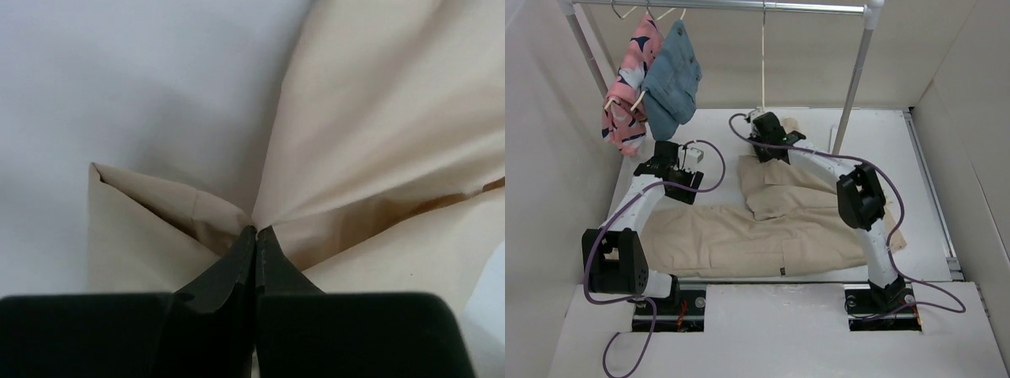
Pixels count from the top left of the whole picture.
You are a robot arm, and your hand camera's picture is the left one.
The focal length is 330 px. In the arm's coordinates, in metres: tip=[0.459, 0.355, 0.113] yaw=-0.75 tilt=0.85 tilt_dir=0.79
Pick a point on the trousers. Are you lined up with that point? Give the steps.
Trousers: at (405, 112)
Where the gripper would land if lowered straight down: (260, 216)
Offset right in the picture ≈ 0.081 m
Offset up in the picture ≈ 0.061 m
Picture right, in the arm's axes = (cos(yaw), sin(yaw)) = (cos(-0.75), sin(-0.75)) = (0.732, -0.682)
Picture up, in the arm's axes = (-sin(yaw), cos(yaw)) = (0.682, 0.732)
Move = offset right × picture right + offset up × picture up = 0.081 × (0.732, -0.682) + 0.061 × (0.682, 0.732) = (0.101, -0.011) m
New position = tip + move = (0.459, 0.355) + (0.101, -0.011) = (0.560, 0.344) m
Length of the move = √(0.101² + (-0.011)²) = 0.102 m
Lined up (within 0.02 m)? 0.102 ≥ 0.02, so no
